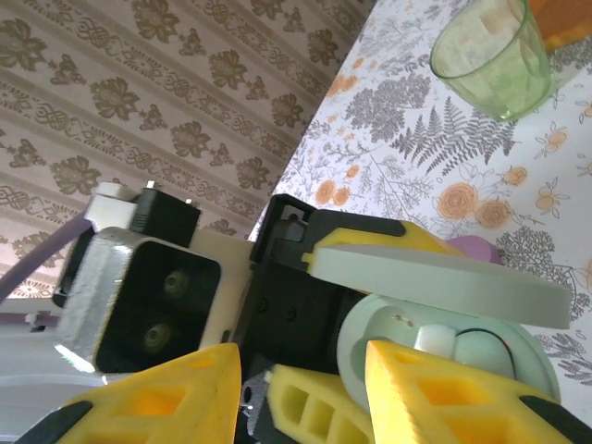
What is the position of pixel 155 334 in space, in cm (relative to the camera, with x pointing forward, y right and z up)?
(11.6, -4.6, -3.6)

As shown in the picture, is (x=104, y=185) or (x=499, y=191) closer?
(x=104, y=185)

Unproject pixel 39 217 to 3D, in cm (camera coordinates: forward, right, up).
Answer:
(58.1, -42.2, 0.6)

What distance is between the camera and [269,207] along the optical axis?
170 millimetres

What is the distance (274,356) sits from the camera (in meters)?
0.151

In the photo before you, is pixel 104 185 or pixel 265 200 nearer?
pixel 104 185

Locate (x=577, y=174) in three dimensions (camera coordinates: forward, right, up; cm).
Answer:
(28.9, 22.6, 3.8)

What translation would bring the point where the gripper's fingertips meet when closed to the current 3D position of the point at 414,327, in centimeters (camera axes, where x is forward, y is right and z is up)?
(1.3, 3.3, 0.4)

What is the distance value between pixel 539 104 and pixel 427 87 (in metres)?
0.153

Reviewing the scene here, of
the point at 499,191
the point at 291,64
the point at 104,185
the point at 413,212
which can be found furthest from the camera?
the point at 291,64

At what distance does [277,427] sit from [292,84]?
0.675 meters

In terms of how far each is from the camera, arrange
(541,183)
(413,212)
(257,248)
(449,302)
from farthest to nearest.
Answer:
(413,212) → (541,183) → (257,248) → (449,302)

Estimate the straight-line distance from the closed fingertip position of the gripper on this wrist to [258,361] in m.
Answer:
0.057

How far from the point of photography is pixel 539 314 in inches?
2.65

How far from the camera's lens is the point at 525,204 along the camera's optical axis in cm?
31.2

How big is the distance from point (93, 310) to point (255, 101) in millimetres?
632

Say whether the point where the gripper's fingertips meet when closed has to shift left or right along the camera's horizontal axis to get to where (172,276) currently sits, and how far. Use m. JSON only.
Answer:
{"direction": "left", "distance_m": 0.043}

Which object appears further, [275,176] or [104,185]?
[275,176]

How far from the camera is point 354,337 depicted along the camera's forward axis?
114mm

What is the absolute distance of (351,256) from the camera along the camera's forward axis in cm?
8.6

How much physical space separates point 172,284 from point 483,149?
34.9 cm

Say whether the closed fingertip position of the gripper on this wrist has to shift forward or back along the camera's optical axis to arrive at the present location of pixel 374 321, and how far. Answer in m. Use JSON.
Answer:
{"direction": "forward", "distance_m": 0.019}

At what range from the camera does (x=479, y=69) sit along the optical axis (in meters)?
0.287

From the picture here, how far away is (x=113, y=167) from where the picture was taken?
1.998 feet

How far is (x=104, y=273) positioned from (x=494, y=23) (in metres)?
0.375

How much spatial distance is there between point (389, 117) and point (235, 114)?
1.011 ft

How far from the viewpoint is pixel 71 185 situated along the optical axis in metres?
0.588
